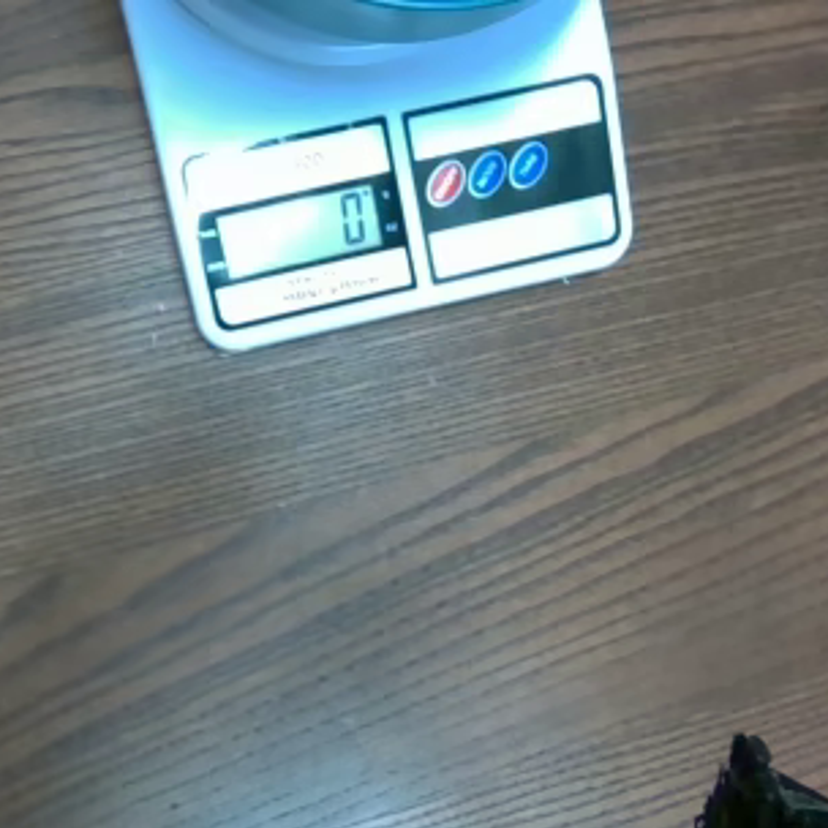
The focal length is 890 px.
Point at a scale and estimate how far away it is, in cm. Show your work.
Position in the image: (396, 181)
Opposite edges: (165, 180), (611, 79)
Apparent size = sqrt((611 - 165)^2 + (180 - 79)^2) = 457 px
Real size: about 15.1 cm
Depth = focal length * real size / apparent size = 890 * 15.1 / 457 = 29.4 cm
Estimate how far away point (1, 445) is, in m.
0.304
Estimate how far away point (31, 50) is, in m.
0.293
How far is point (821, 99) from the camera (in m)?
0.321
